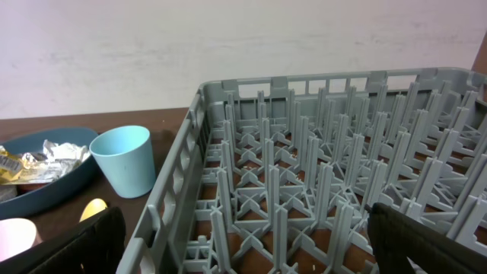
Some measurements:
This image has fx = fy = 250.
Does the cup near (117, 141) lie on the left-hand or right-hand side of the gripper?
left
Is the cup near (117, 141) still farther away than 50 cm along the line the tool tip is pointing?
no
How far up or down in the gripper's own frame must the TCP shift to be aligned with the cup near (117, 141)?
down 8.3 cm
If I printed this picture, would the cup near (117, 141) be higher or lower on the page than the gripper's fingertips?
higher
